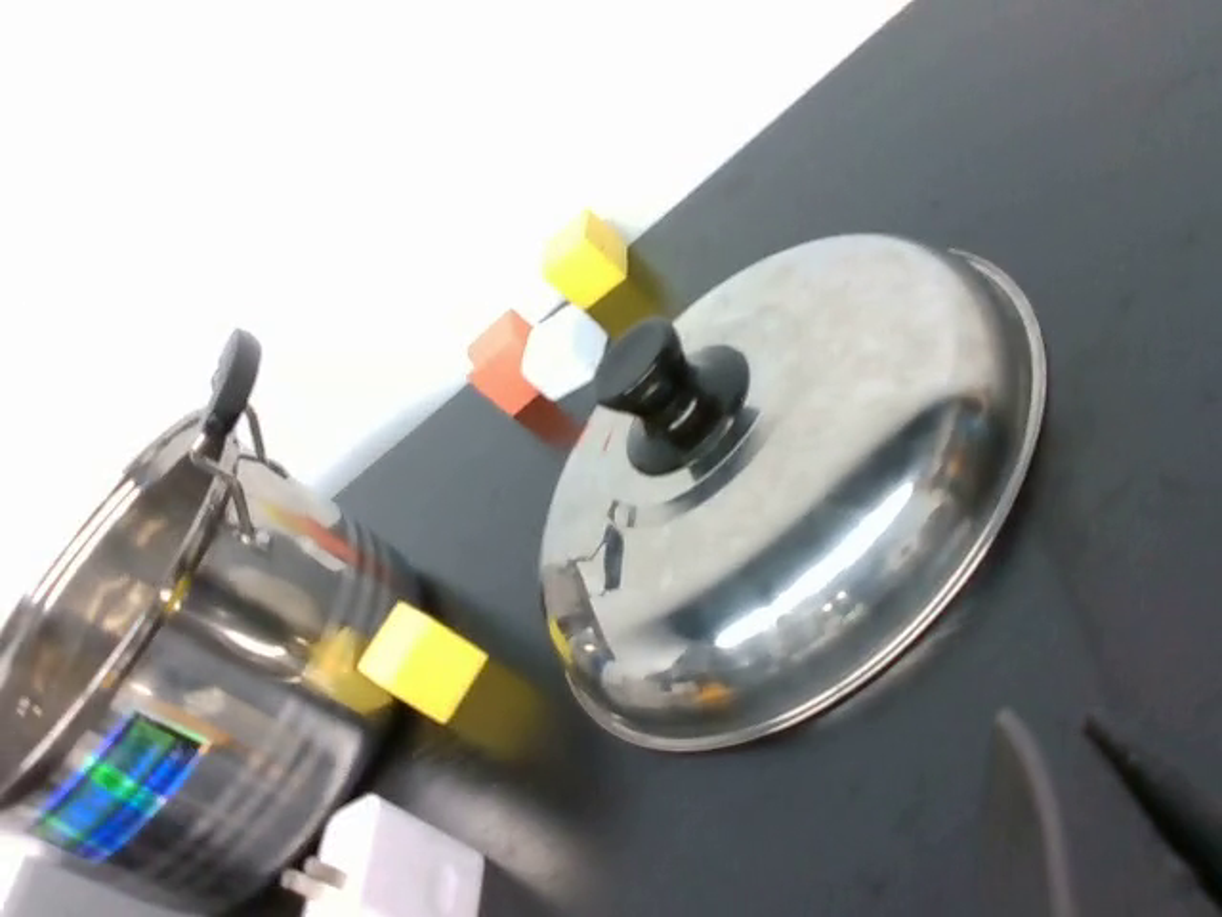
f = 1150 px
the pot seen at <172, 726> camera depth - 47.9 cm
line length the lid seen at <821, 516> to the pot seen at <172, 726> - 28.3 cm
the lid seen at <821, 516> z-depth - 37.2 cm
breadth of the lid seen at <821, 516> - 13.4 cm
